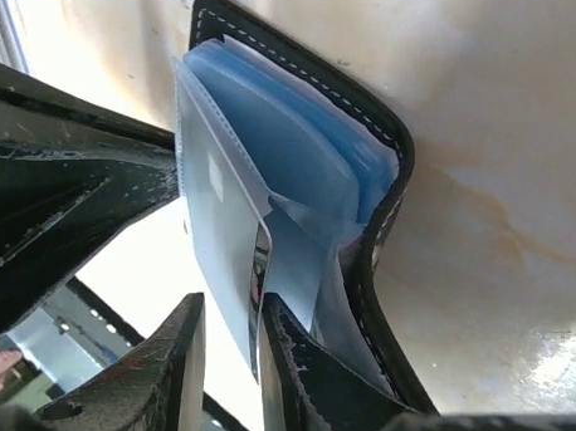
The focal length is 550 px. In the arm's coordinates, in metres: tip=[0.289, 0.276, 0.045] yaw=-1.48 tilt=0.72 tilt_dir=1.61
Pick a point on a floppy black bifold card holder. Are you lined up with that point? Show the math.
Floppy black bifold card holder: at (221, 20)
Where the gripper would land, going straight down: (232, 301)
Offset right in the image ≈ -0.024 m
Offset up in the image ≈ 0.063 m
Image right, in the arm's axes = (cos(yaw), sin(yaw)) = (cos(-1.48), sin(-1.48)) = (0.091, -0.996)
Image up, in the arm's axes = (-sin(yaw), cos(yaw)) = (0.996, 0.091)
Move = offset right × image right + offset up × image up = -0.024 × (0.091, -0.996) + 0.063 × (0.996, 0.091) = (0.061, 0.030) m
New position = tip + move = (0.289, 0.276) + (0.061, 0.030) = (0.350, 0.306) m
Length of the move = √(0.061² + 0.030²) = 0.068 m
Lined up (within 0.02 m)? 0.068 ≥ 0.02, so no
